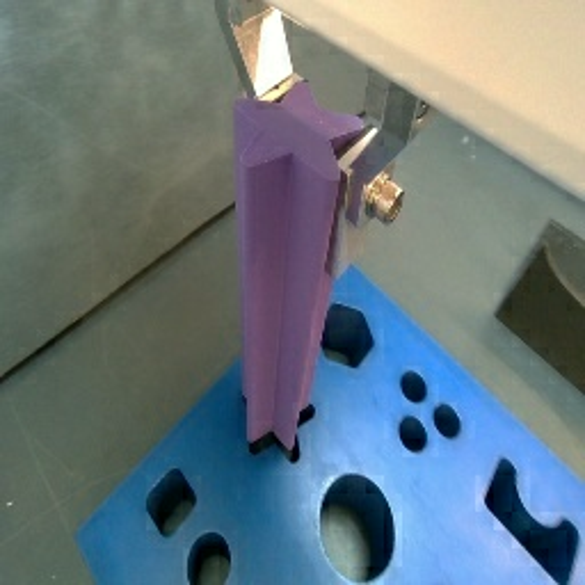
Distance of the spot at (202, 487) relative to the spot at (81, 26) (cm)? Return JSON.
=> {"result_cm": 28.8}
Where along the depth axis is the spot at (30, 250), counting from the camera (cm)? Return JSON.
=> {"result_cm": 27.7}
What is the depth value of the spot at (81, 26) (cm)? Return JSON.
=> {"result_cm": 28.9}
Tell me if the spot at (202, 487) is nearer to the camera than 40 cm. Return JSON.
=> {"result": true}
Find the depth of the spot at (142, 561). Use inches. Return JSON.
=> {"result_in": 7.2}
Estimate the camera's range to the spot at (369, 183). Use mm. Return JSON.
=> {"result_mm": 107}
